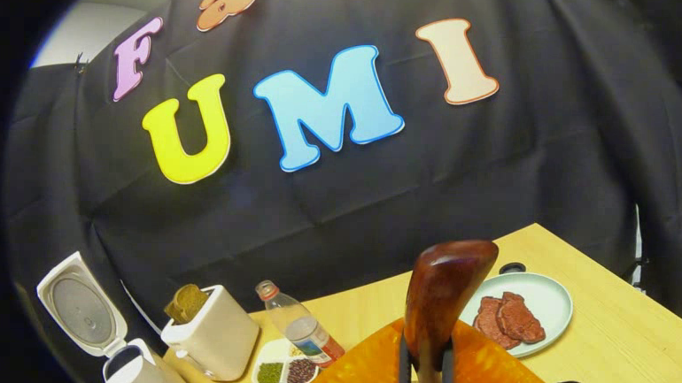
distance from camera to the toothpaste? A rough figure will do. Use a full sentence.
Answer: The camera can't see the toothpaste from here.
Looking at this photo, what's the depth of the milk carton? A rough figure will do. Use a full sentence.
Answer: I can't see the milk carton here.
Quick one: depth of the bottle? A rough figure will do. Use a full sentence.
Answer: From where the picture was taken, the bottle is about 37 cm away.
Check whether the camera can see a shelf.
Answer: No.
